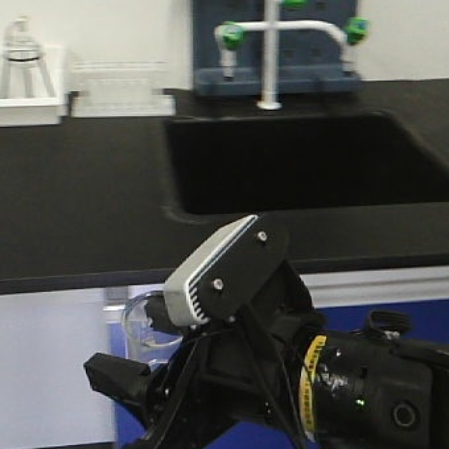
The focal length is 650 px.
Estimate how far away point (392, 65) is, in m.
1.633
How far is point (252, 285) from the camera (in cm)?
32.9
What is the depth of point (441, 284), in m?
1.044
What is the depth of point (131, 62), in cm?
153.7
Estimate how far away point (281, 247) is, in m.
0.354
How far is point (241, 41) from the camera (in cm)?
152.4
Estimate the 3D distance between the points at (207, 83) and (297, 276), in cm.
116.2
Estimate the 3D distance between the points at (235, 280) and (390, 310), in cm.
78.9
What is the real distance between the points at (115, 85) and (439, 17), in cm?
81.8
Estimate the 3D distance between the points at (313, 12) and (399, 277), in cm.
73.9
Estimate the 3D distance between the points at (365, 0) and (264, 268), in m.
1.355
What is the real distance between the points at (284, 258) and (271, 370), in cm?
5.9
